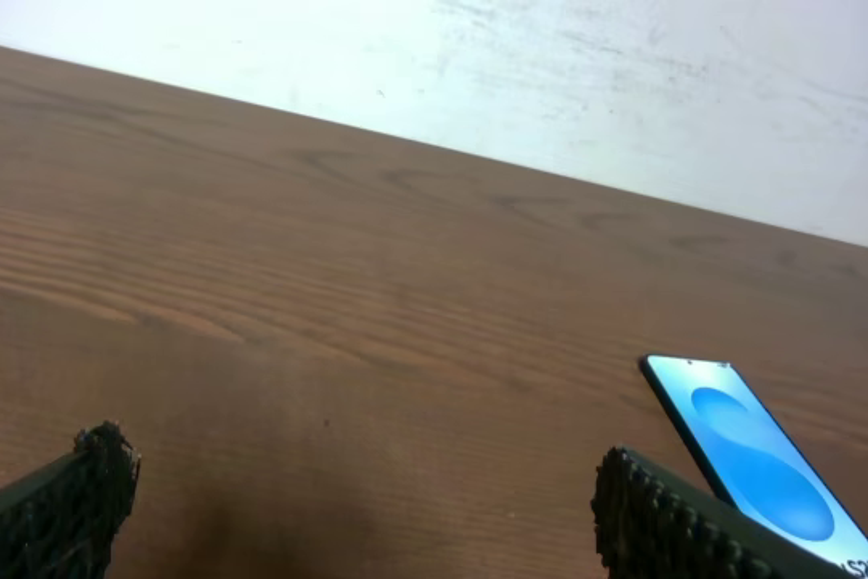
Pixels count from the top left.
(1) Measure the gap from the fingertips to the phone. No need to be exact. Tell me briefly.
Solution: roughly 318 millimetres
